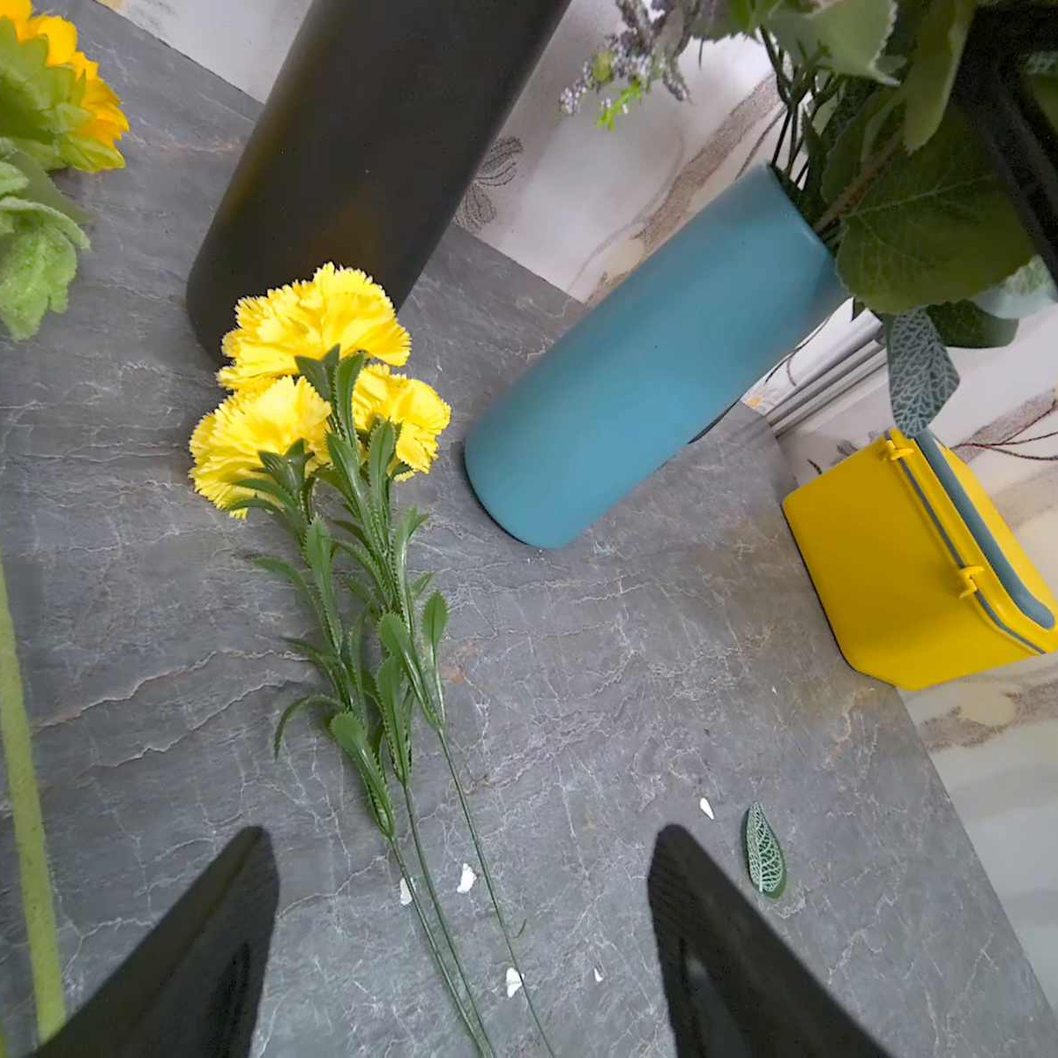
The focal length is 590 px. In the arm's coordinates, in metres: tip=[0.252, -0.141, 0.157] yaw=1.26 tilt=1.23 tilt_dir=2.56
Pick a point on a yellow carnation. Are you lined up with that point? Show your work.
Yellow carnation: at (321, 314)
Spot straight below the gripper: (187, 940)
Gap right in the picture ≈ -0.027 m (measured parallel to the ground, though from here the point appears right of the landing spot)
Gap up in the picture ≈ 0.177 m
Picture right, in the arm's axes = (cos(yaw), sin(yaw)) = (cos(1.26), sin(1.26)) = (0.306, 0.952)
Picture up, in the arm's axes = (-sin(yaw), cos(yaw)) = (-0.952, 0.306)
Move = gap right × picture right + gap up × picture up = -0.027 × (0.306, 0.952) + 0.177 × (-0.952, 0.306) = (-0.177, 0.028) m
Goal = tip + move = (0.252, -0.141) + (-0.177, 0.028) = (0.075, -0.113) m
Length of the move = √((-0.177)² + 0.028²) = 0.179 m
Lined up (within 0.02 m)? 0.179 ≥ 0.02, so no
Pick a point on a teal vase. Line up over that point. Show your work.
Teal vase: at (703, 317)
Spot straight below the gripper: (187, 940)
Gap right in the picture ≈ 0.120 m
Gap up in the picture ≈ 0.213 m
Picture right, in the arm's axes = (cos(yaw), sin(yaw)) = (cos(1.26), sin(1.26)) = (0.306, 0.952)
Picture up, in the arm's axes = (-sin(yaw), cos(yaw)) = (-0.952, 0.306)
Move = gap right × picture right + gap up × picture up = 0.120 × (0.306, 0.952) + 0.213 × (-0.952, 0.306) = (-0.166, 0.179) m
Goal = tip + move = (0.252, -0.141) + (-0.166, 0.179) = (0.086, 0.038) m
Length of the move = √((-0.166)² + 0.179²) = 0.244 m
Lined up already (within 0.02 m)? 0.244 ≥ 0.02, so no
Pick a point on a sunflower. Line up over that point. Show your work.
Sunflower: at (56, 112)
Spot straight below the gripper: (187, 940)
Gap right in the picture ≈ -0.145 m
Gap up in the picture ≈ 0.275 m
Picture right, in the arm's axes = (cos(yaw), sin(yaw)) = (cos(1.26), sin(1.26)) = (0.306, 0.952)
Picture up, in the arm's axes = (-sin(yaw), cos(yaw)) = (-0.952, 0.306)
Move = gap right × picture right + gap up × picture up = -0.145 × (0.306, 0.952) + 0.275 × (-0.952, 0.306) = (-0.306, -0.054) m
Goal = tip + move = (0.252, -0.141) + (-0.306, -0.054) = (-0.054, -0.195) m
Length of the move = √((-0.306)² + (-0.054)²) = 0.311 m
Lined up already (within 0.02 m)? 0.311 ≥ 0.02, so no
